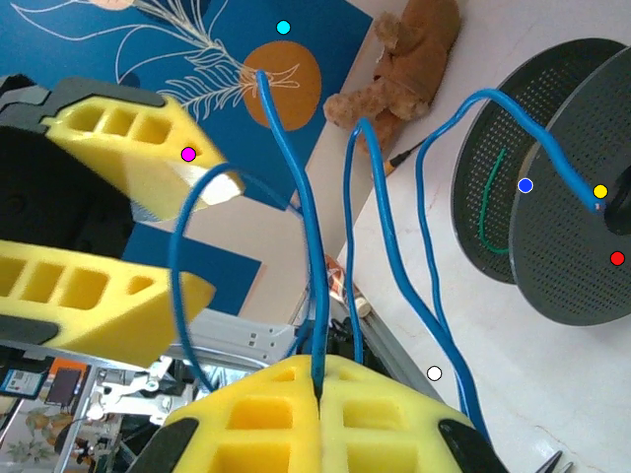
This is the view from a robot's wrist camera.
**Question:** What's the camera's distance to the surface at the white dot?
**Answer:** 0.490 metres

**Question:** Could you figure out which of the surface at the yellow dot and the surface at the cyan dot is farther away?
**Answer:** the surface at the cyan dot

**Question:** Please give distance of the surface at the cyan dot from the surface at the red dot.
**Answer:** 0.640 metres

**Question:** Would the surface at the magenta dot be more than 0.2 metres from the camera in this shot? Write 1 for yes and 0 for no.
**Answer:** 0

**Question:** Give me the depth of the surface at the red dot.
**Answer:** 0.269 metres

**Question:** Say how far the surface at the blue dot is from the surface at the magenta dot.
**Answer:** 0.191 metres

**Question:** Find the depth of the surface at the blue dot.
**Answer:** 0.224 metres

